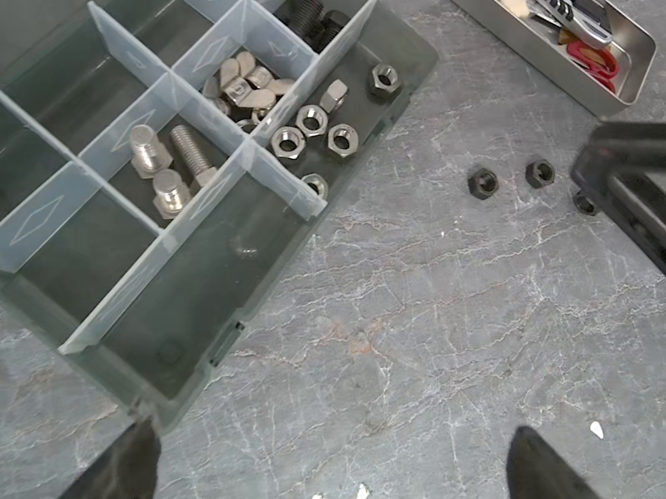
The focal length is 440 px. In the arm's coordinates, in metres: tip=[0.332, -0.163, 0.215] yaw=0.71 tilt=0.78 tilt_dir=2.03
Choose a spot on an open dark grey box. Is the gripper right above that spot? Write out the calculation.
Open dark grey box: at (419, 58)
Going straight down, the gripper lands at: (250, 372)
Error right in the image ≈ 0.116 m
Error up in the image ≈ 0.214 m
Image right, in the arm's axes = (cos(yaw), sin(yaw)) = (cos(0.71), sin(0.71)) = (0.758, 0.652)
Image up, in the arm's axes = (-sin(yaw), cos(yaw)) = (-0.652, 0.758)
Move = error right × image right + error up × image up = 0.116 × (0.758, 0.652) + 0.214 × (-0.652, 0.758) = (-0.052, 0.238) m
New position = tip + move = (0.332, -0.163) + (-0.052, 0.238) = (0.280, 0.075) m
Length of the move = √((-0.052)² + 0.238²) = 0.244 m
Lined up (within 0.02 m)? 0.244 ≥ 0.02, so no
